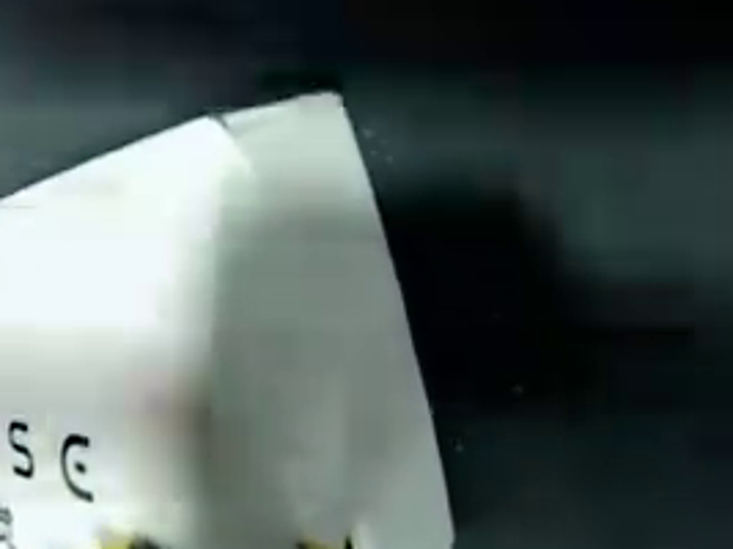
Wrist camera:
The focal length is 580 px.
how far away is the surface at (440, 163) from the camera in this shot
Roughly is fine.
12 centimeters.
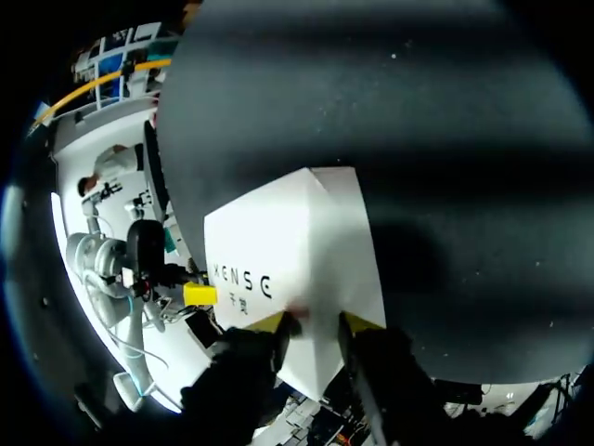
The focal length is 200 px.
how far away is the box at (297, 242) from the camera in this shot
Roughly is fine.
10 centimeters.
